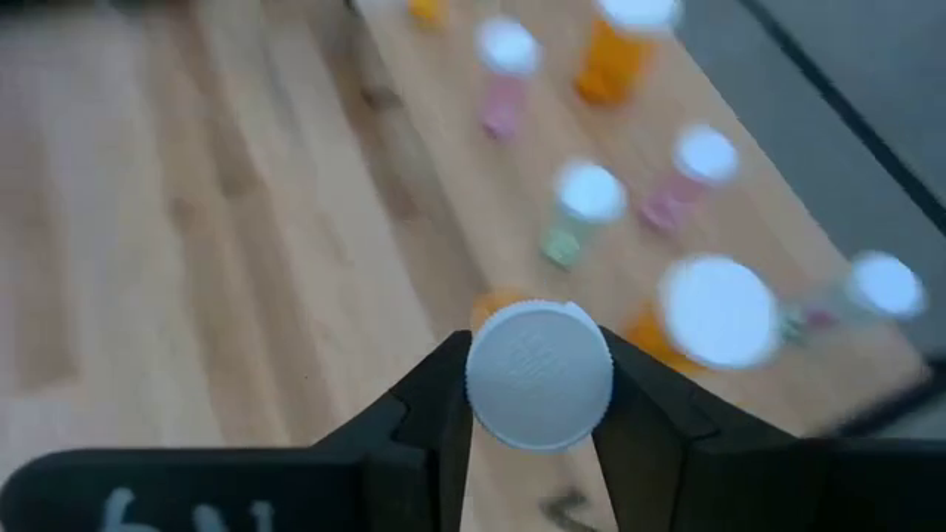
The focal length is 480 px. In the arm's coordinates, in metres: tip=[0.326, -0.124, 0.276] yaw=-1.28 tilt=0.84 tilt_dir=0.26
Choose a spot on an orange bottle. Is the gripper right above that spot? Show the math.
Orange bottle: at (538, 374)
Spot straight below the gripper: (523, 349)
Offset right in the image ≈ 0.000 m
Offset up in the image ≈ -0.011 m
Image right, in the arm's axes = (cos(yaw), sin(yaw)) = (cos(-1.28), sin(-1.28)) = (0.287, -0.958)
Image up, in the arm's axes = (-sin(yaw), cos(yaw)) = (0.958, 0.287)
Move = offset right × image right + offset up × image up = 0.000 × (0.287, -0.958) + (-0.011) × (0.958, 0.287) = (-0.011, -0.003) m
New position = tip + move = (0.326, -0.124) + (-0.011, -0.003) = (0.315, -0.127) m
Distance to move = √((-0.011)² + (-0.003)²) = 0.011 m
Lined up (within 0.02 m)? 0.011 < 0.02, so yes
